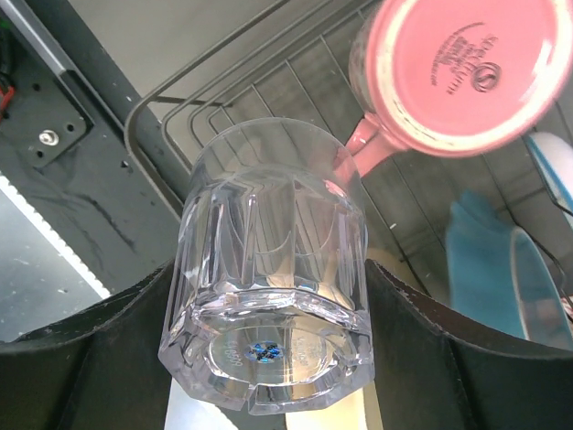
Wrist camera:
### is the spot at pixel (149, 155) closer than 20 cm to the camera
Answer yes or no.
no

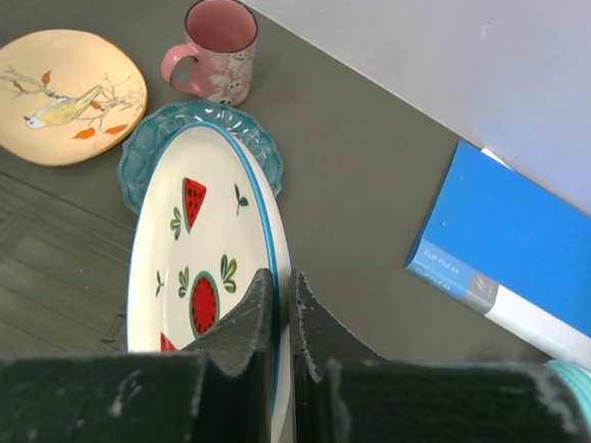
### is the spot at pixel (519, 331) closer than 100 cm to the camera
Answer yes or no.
yes

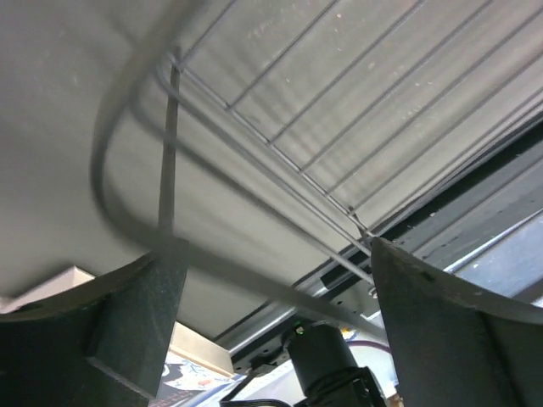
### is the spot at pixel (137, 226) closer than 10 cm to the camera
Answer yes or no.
no

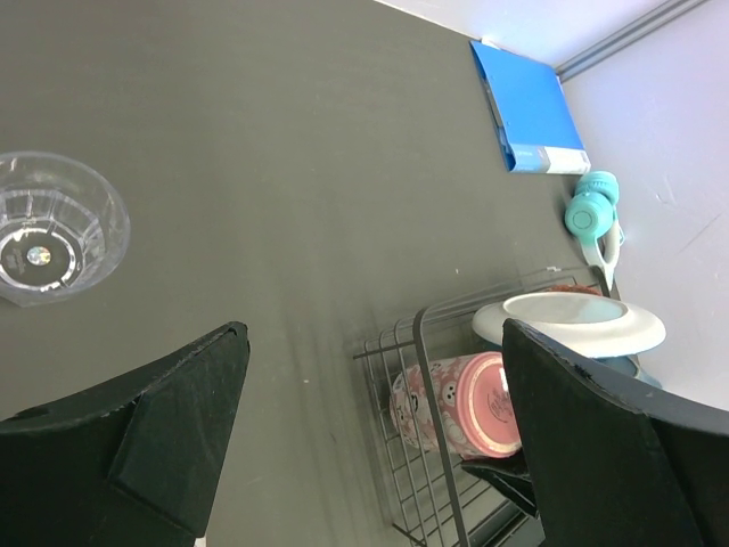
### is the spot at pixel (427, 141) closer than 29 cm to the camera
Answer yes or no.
no

